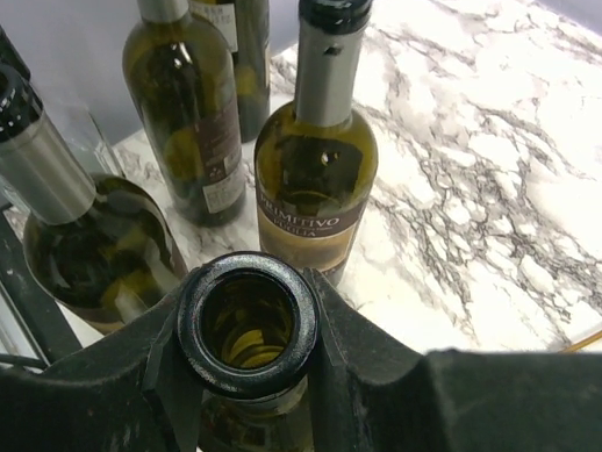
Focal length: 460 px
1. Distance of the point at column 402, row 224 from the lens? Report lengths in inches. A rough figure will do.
18 inches
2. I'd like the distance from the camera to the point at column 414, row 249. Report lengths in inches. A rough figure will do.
18 inches
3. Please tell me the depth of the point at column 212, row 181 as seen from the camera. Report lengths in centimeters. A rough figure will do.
37 centimeters
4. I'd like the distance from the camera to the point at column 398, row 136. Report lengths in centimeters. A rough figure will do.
51 centimeters
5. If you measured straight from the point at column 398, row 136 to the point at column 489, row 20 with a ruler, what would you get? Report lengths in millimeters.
245 millimeters
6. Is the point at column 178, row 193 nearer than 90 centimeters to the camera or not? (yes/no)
Yes
